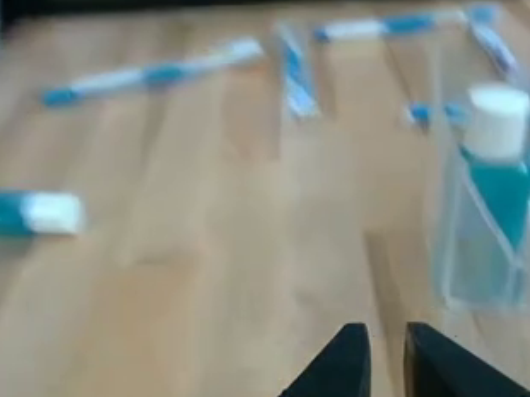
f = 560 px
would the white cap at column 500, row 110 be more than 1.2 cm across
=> Yes.
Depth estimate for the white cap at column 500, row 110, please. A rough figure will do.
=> 8 in.
